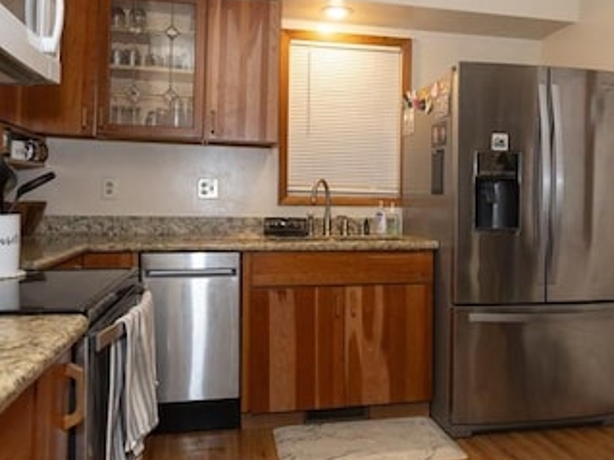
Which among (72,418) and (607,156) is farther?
(607,156)

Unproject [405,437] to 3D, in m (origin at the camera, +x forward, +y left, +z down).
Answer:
(2.60, -0.47, 0.98)

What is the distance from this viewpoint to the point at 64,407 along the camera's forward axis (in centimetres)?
106

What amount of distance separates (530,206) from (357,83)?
4.50ft

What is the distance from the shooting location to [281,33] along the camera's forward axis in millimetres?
3250

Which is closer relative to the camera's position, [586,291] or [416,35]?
[586,291]

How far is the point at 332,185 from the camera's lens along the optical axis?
341cm

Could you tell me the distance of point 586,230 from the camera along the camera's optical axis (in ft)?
8.80

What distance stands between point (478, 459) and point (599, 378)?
2.76ft

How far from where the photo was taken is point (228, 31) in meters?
2.93

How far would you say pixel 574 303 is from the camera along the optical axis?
106 inches

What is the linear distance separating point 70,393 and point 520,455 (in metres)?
2.05

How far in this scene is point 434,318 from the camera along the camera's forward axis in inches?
111

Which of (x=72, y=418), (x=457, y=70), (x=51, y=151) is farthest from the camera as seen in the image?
(x=51, y=151)

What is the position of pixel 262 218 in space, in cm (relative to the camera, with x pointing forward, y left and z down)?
(332, 26, -7)

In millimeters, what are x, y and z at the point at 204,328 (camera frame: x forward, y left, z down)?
(2651, 474, 462)

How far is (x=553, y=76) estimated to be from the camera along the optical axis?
2.63 m

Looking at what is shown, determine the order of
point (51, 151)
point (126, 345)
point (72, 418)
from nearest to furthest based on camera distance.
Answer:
1. point (72, 418)
2. point (126, 345)
3. point (51, 151)

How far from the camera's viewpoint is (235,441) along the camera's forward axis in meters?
2.60

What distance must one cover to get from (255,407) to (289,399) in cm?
17

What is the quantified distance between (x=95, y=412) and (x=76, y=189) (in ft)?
7.05

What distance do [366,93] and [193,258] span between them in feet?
5.15
